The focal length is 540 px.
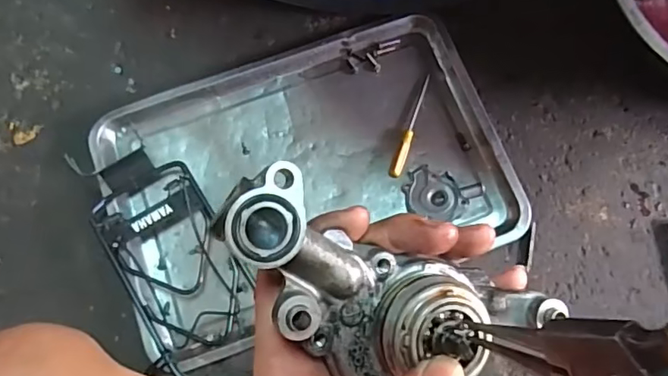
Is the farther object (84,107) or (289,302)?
(84,107)

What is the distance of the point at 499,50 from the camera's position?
69.4 cm

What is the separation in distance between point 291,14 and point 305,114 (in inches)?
5.74

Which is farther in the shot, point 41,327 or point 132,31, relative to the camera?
point 132,31

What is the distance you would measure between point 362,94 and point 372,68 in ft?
0.13

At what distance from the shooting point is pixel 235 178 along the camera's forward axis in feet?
2.35

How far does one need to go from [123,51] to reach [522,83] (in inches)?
21.78

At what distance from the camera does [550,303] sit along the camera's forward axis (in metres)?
0.21

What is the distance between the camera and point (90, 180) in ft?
2.27

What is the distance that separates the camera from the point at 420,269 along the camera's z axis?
208 millimetres

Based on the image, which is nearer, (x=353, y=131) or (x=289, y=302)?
(x=289, y=302)

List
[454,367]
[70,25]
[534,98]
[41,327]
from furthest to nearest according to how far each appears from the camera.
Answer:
[70,25]
[534,98]
[41,327]
[454,367]

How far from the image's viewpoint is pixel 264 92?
73.2 cm

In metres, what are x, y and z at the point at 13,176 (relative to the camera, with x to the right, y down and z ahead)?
(-0.421, -0.017, 0.741)

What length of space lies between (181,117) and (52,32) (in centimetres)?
23.6

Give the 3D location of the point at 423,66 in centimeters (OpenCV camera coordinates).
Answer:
(12.4, -16.7, 72.4)

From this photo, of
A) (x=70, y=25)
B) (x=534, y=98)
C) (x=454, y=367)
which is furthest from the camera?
(x=70, y=25)

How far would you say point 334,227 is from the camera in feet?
0.69

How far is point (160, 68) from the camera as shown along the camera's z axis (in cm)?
76.2

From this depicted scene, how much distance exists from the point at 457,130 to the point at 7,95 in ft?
2.02

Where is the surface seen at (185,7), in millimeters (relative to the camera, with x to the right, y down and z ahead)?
(-209, -257, 769)

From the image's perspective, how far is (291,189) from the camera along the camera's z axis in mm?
186

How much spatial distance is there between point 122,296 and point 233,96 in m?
0.29
